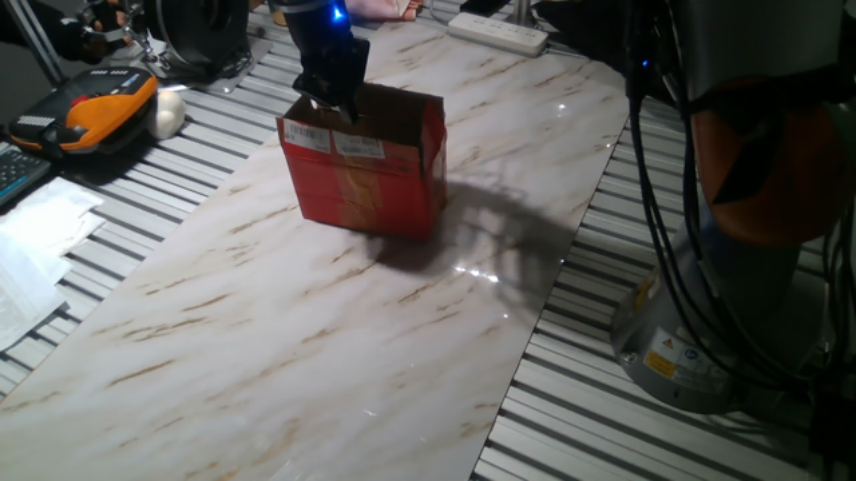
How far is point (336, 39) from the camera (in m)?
0.728
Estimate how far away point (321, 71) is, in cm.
75.8
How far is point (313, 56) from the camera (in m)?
0.740
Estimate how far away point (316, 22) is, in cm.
70.6
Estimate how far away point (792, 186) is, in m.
0.476
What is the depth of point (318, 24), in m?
0.710
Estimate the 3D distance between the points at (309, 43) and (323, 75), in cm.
4.8
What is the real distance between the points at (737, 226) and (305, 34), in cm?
50.5
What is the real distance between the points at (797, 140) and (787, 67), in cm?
5.5
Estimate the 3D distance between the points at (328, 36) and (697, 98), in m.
0.419
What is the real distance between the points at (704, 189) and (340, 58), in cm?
46.5
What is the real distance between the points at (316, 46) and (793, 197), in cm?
52.3
